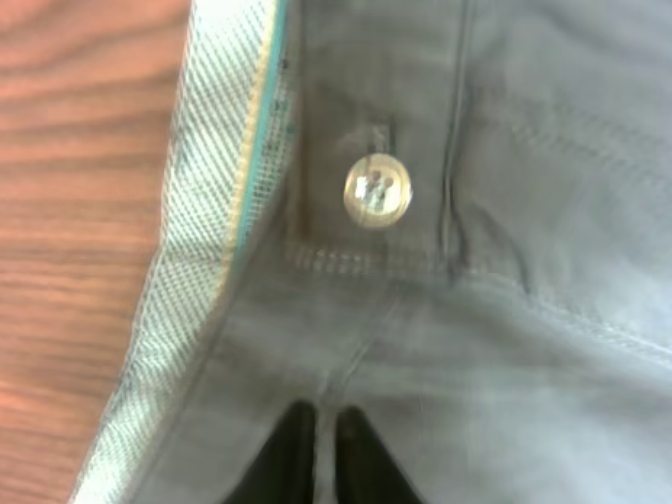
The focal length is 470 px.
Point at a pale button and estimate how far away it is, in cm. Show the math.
Position in the image: (379, 190)
Edge pixels: (377, 153), (377, 227)
Apparent size = 227 − 153 = 74 px
Actual size ≈ 1.9 cm
Distance from the camera = focal length × actual size / apparent size = 470 × 1.9 / 74 = 12.1 cm
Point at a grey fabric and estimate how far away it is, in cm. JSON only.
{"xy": [559, 285], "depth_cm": 12.3}
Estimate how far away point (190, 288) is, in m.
0.13
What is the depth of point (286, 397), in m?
0.14
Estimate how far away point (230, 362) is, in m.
0.14
